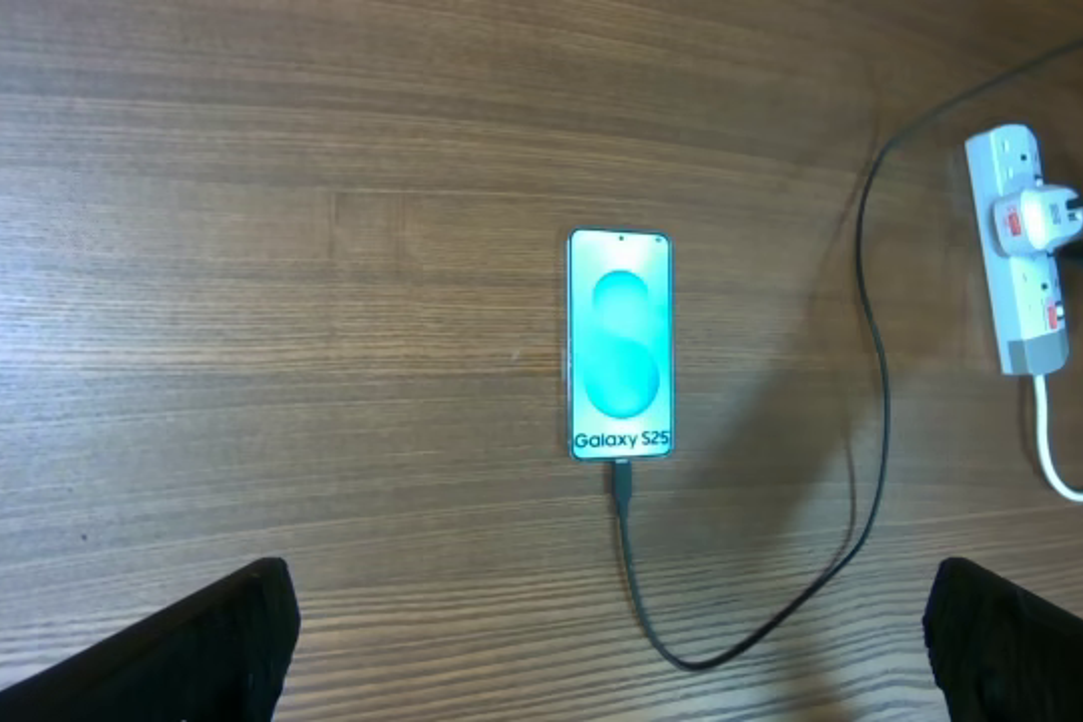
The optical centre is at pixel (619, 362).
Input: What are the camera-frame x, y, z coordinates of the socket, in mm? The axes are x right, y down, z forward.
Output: (316, -157, 524)
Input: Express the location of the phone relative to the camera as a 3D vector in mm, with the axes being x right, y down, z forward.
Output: (1, -66, 419)
